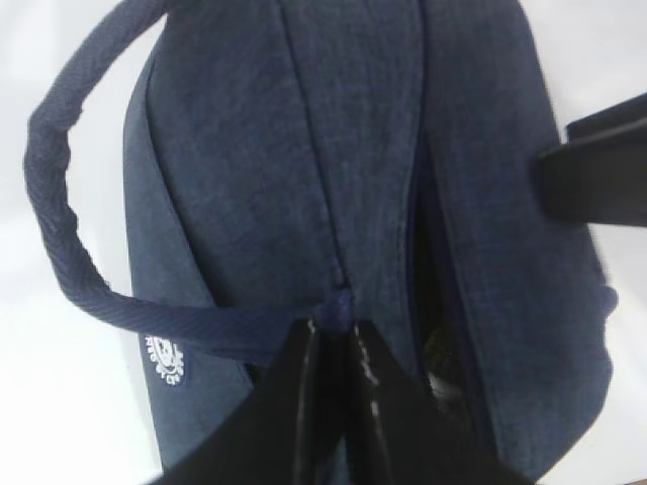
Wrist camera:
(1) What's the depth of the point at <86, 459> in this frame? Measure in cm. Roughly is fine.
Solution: About 23 cm.
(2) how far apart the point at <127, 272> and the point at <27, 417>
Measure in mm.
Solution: About 78 mm.
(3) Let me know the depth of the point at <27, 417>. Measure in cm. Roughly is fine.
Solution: About 23 cm.
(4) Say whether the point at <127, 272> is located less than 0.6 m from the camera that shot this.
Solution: Yes.
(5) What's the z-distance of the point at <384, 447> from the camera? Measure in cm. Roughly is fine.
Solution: About 7 cm.
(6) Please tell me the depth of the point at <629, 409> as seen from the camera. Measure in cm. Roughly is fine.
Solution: About 32 cm.
